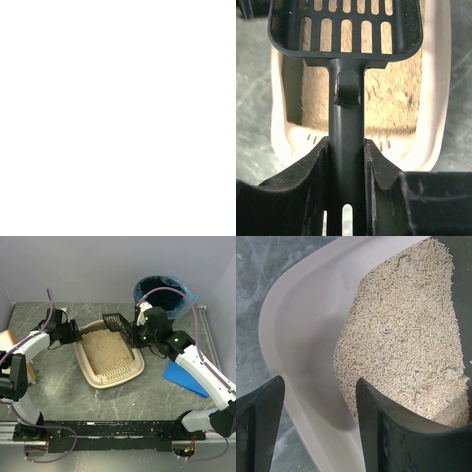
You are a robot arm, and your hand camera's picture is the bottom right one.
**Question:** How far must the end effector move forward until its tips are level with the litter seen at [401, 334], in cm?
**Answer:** around 11 centimeters

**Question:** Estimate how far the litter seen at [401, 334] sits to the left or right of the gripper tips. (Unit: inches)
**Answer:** 4 inches right

